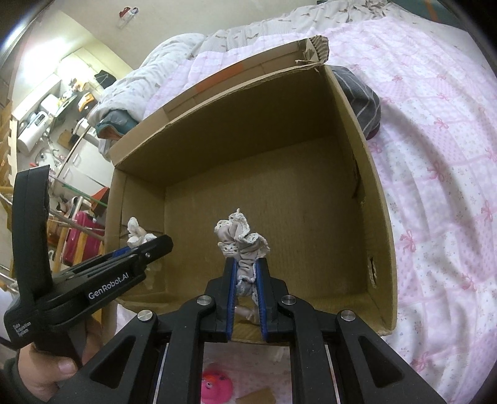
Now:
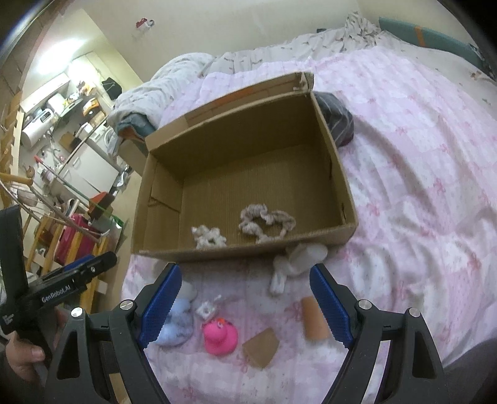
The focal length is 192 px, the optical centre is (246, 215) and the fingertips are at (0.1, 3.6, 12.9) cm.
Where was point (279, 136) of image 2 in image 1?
[281, 131]
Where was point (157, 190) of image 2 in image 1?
[129, 214]
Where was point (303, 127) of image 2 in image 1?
[317, 116]
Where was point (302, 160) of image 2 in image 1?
[316, 164]
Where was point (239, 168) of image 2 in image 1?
[229, 175]
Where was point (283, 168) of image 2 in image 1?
[288, 176]
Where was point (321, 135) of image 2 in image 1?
[343, 129]
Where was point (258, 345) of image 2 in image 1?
[253, 401]
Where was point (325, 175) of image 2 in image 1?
[347, 189]
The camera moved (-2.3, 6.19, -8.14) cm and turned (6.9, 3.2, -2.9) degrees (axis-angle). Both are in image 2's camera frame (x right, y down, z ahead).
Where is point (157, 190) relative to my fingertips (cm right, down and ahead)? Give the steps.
Same point in image 1: (129, 214)
Lens distortion: too large to triangulate
Depth by eye ≈ 30.7 cm
Right of the camera ≈ -15.7 cm
Down from the camera ≈ -4.4 cm
Offset = (right, down, depth) − fingertips = (-15.7, -4.4, 30.7) − (0.1, 3.6, 12.9) = (-15.8, -8.0, 17.8) cm
Would the fingertips close on that exact spot? no
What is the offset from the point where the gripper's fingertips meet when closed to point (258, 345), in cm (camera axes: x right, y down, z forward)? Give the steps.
Same point in image 1: (253, 401)
Lens distortion: too large to triangulate
Depth by eye ≈ 18.0 cm
Right of the camera ≈ 1.4 cm
Down from the camera ≈ 14.7 cm
Offset = (right, down, depth) − fingertips = (1.4, 14.7, 18.0) − (0.1, 3.6, 12.9) = (1.3, 11.1, 5.1) cm
Would the fingertips close on that exact spot? no
